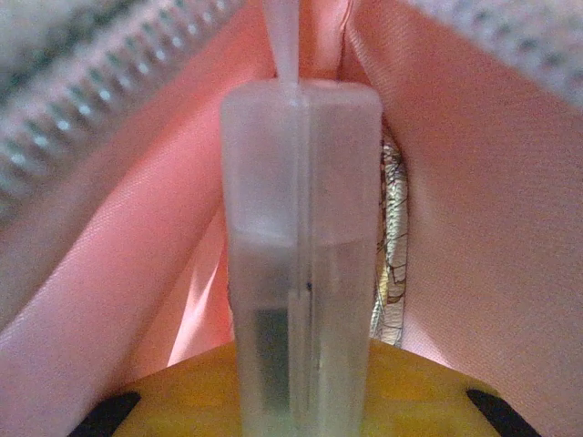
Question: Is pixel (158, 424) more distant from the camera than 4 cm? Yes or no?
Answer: yes

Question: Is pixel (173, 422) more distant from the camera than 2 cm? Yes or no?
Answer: yes

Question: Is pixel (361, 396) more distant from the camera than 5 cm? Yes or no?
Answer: yes

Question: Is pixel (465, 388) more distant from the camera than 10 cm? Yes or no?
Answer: no

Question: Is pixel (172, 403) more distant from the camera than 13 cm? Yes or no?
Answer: no

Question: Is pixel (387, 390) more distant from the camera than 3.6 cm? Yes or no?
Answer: yes

